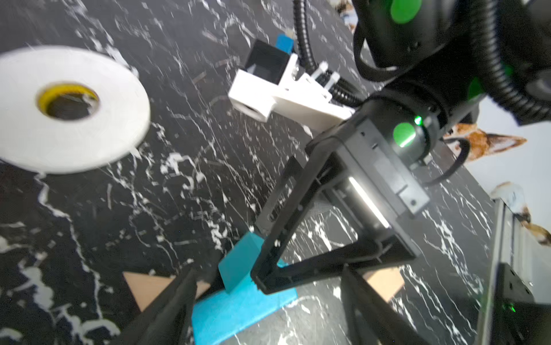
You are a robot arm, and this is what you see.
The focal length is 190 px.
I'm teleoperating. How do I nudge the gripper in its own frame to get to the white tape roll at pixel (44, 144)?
6.9 inches left, 1.4 inches up, 3.2 inches forward
